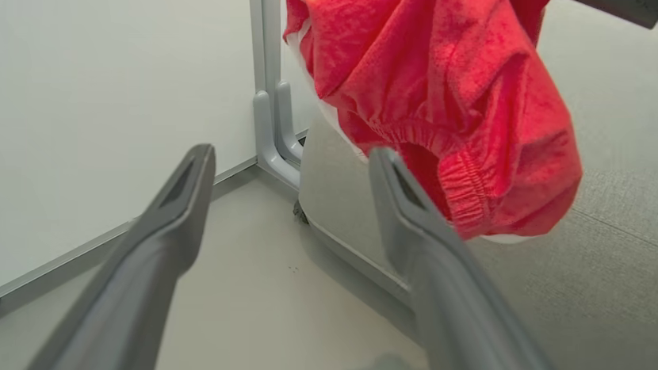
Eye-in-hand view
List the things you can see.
Two grey gripper fingers, red gathered fabric, a pale box-like object, grey metal tubing, a white panel, a grey floor
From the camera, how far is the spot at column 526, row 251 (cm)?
44.4
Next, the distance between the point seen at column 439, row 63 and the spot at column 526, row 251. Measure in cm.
33.3
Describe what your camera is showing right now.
Two grey gripper fingers reach over a pale grey floor, with bunched red fabric hanging on the right and a white panel with grey metal tubing behind.
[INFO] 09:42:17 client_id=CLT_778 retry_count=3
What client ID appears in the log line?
CLT_778
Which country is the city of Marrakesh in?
Marrakesh is in Morocco.
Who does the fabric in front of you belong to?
I can't tell who owns it from a photo.
